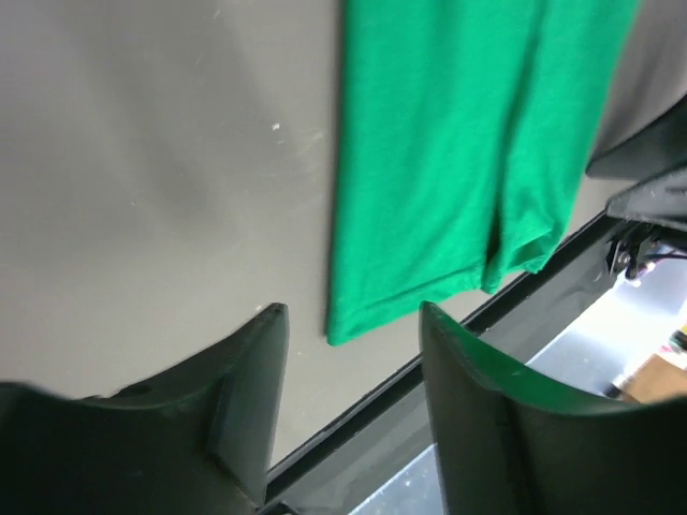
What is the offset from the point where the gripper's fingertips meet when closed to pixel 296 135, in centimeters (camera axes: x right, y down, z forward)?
(-2.3, -7.1, 2.8)

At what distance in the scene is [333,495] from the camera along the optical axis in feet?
1.222

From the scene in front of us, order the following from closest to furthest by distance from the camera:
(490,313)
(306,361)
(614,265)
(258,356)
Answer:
(258,356)
(306,361)
(490,313)
(614,265)

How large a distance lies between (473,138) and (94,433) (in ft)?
0.743

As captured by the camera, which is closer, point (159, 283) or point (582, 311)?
point (159, 283)

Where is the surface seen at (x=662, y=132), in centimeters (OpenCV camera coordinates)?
(23.3, -9.3, 30.8)

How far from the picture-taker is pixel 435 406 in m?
0.115

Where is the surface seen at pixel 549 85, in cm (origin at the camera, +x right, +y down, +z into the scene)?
(11.9, -10.3, 24.6)

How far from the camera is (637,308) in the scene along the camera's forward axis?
64.7 cm

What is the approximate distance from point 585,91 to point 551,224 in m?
0.096

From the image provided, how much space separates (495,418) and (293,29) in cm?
14.7

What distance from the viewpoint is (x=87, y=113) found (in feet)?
0.431

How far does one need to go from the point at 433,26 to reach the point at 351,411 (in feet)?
0.879

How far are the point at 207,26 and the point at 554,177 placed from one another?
0.816ft

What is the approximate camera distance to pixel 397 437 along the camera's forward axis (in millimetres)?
385

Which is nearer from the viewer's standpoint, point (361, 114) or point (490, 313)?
point (361, 114)

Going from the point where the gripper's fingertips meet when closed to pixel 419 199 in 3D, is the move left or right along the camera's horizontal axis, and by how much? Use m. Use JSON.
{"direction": "right", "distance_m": 0.038}

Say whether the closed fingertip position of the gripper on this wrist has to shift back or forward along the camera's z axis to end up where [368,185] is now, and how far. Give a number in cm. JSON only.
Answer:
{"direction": "forward", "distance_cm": 5.6}

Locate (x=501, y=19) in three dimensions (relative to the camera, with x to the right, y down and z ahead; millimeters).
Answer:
(74, -115, 201)

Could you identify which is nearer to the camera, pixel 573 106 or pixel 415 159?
pixel 415 159

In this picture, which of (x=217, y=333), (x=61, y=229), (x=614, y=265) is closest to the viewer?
(x=61, y=229)

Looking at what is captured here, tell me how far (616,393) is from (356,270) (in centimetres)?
82.8

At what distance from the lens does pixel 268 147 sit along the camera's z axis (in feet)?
0.566

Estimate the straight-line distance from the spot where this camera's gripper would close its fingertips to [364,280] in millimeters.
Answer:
92

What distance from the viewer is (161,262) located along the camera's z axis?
0.172m

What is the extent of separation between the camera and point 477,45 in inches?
7.87

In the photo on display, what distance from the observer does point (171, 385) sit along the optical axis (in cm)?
7.6
